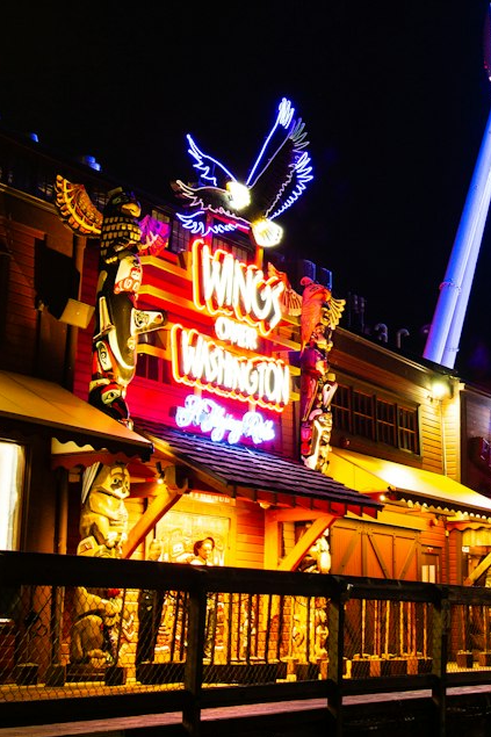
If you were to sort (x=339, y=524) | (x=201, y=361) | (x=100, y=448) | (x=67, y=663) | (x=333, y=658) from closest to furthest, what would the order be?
(x=67, y=663), (x=333, y=658), (x=100, y=448), (x=201, y=361), (x=339, y=524)

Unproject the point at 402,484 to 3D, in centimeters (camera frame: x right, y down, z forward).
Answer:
(273, 202, 2290)

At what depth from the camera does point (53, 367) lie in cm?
1662

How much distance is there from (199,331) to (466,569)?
33.3ft

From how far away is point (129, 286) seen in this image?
17.1 meters

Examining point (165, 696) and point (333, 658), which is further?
point (333, 658)

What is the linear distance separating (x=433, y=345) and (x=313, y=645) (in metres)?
24.4

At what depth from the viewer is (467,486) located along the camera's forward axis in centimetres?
2744

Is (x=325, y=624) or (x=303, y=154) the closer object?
(x=325, y=624)

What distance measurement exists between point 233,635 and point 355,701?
6.60ft

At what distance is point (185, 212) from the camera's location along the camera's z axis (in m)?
19.1

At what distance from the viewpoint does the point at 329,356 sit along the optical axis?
22.3 meters

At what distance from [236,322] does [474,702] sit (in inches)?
333

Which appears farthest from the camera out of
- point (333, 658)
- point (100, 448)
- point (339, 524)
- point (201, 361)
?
point (339, 524)

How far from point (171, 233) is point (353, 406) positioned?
22.6 feet

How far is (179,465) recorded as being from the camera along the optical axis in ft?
54.6

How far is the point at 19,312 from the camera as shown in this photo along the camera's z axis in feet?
53.3

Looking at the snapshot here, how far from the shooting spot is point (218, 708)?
27.9ft

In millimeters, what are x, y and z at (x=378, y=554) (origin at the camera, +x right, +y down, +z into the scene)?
(2379, 3292, 23474)

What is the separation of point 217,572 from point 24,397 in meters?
6.90

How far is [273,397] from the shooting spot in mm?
20335

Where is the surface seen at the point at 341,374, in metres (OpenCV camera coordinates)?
(1.73, 0.10, 23.49)

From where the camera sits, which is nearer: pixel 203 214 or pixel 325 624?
pixel 325 624
